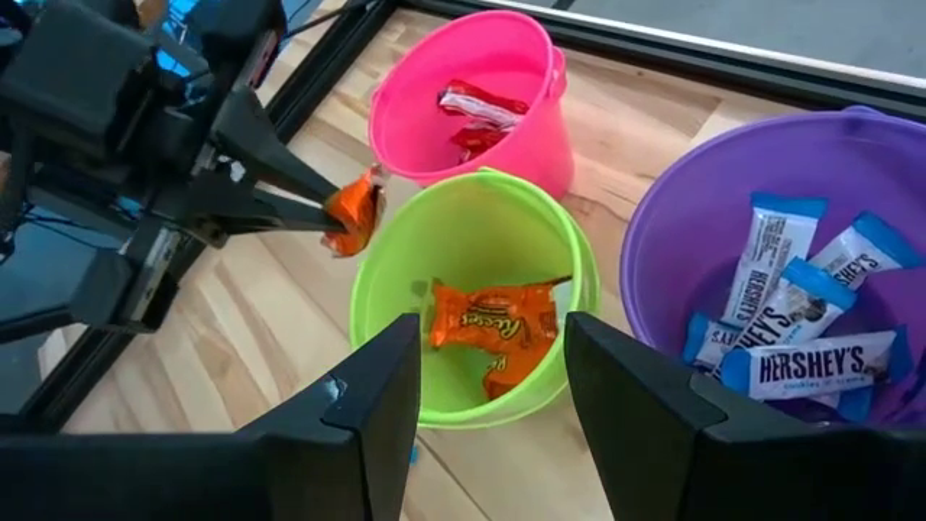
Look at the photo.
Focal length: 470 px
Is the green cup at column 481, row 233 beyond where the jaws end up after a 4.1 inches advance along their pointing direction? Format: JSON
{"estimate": true}
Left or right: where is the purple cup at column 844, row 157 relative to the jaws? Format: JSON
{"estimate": "right"}
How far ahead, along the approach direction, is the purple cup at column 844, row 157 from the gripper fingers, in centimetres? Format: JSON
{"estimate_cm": 12.7}
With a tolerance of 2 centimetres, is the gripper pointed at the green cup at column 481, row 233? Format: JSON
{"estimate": false}
